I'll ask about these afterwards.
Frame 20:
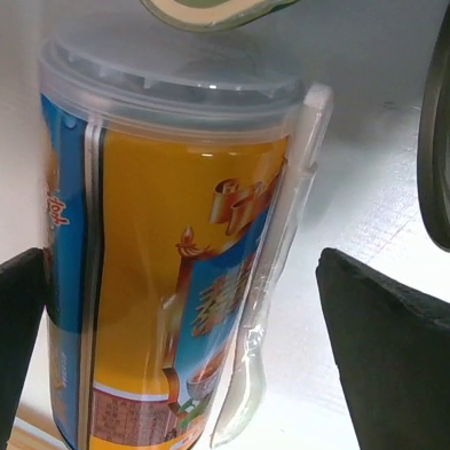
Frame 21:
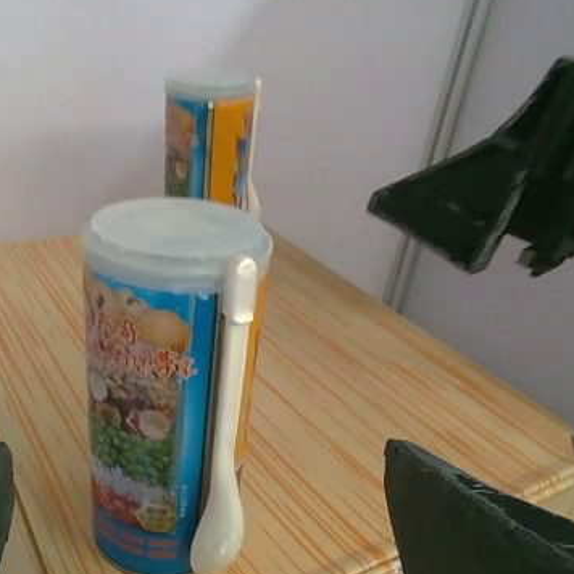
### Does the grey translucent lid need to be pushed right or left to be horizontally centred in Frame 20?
Right.

